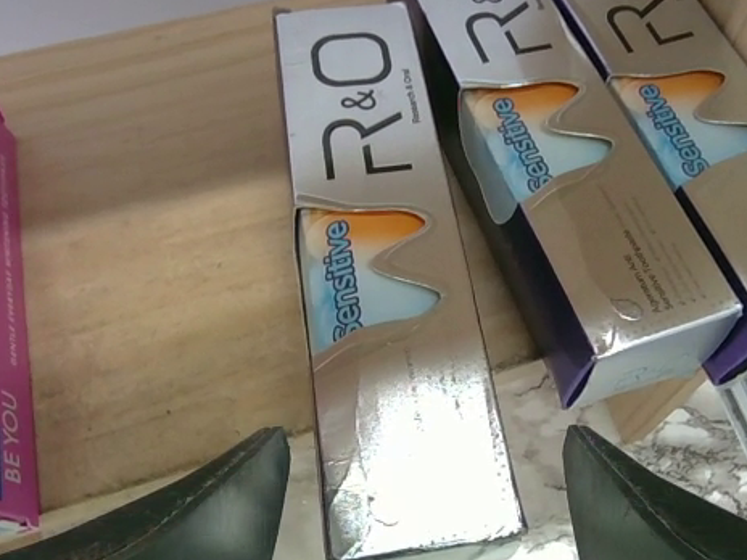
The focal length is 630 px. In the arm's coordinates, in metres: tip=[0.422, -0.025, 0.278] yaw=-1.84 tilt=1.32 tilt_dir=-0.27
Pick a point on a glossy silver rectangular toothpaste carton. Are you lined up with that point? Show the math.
Glossy silver rectangular toothpaste carton: pixel (420, 501)
Going straight down, the gripper lands at: (424, 454)
Offset right in the image ≈ -0.001 m
Offset up in the image ≈ -0.012 m
Image right, in the arm's axes = (cos(yaw), sin(yaw)) = (cos(-1.84), sin(-1.84)) = (-0.266, -0.964)
Image up, in the arm's axes = (-sin(yaw), cos(yaw)) = (0.964, -0.266)
Move = offset right * image right + offset up * image up = -0.001 * (-0.266, -0.964) + (-0.012) * (0.964, -0.266) = (-0.011, 0.004) m
Target = tip + move = (0.422, -0.025) + (-0.011, 0.004) = (0.411, -0.021) m
Length of the move = sqrt((-0.011)^2 + 0.004^2) = 0.012 m
Lined up (within 0.02 m)? 0.012 < 0.02, so yes
